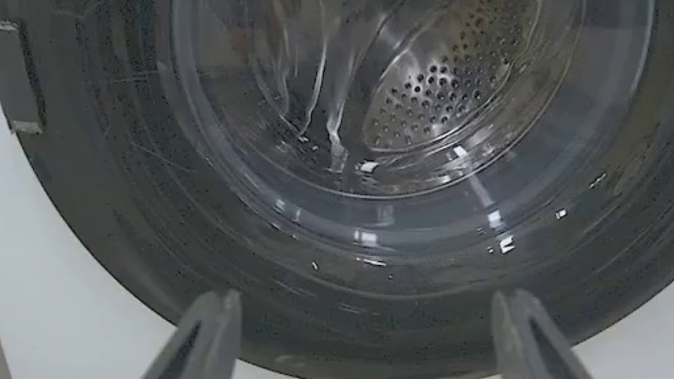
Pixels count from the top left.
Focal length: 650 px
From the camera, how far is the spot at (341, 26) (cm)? 46.4 cm
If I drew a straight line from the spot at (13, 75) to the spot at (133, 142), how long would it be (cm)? 7.5 cm
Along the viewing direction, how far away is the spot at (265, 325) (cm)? 46.4 cm
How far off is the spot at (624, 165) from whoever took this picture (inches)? 17.3 in
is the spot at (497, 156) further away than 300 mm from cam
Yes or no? yes
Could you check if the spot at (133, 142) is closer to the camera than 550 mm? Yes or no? yes
